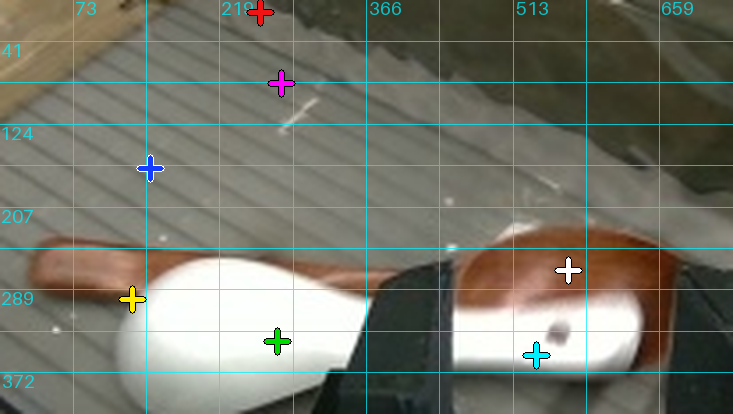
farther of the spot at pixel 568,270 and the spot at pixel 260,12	the spot at pixel 260,12
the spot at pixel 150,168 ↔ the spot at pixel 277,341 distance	0.090 m
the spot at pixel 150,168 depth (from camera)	0.264 m
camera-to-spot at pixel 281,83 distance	0.285 m
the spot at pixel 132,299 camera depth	0.228 m
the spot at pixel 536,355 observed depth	0.193 m
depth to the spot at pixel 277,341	0.203 m
